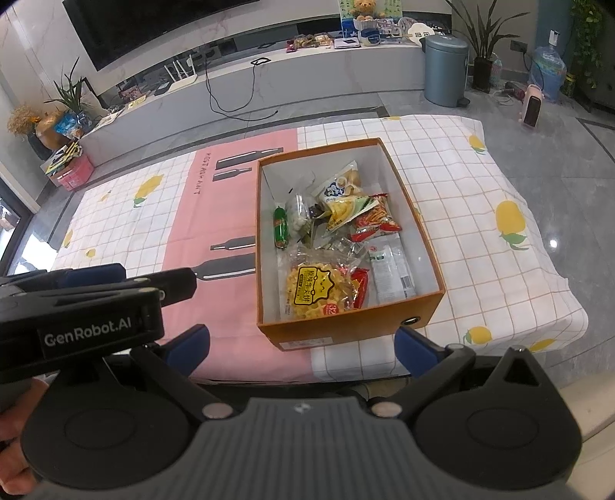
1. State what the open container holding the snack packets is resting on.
The open container is on a table covered with a patterned tablecloth.
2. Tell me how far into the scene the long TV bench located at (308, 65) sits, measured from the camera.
53.3 inches
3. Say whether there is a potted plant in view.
Yes, there is a potted plant in view.
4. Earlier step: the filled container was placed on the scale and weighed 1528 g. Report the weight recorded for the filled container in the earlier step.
The filled container weighed 1528 g.
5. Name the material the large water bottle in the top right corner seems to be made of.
Clear plastic
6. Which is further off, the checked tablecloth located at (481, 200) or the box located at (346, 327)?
The checked tablecloth
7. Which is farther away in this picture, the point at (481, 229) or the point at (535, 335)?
The point at (481, 229)
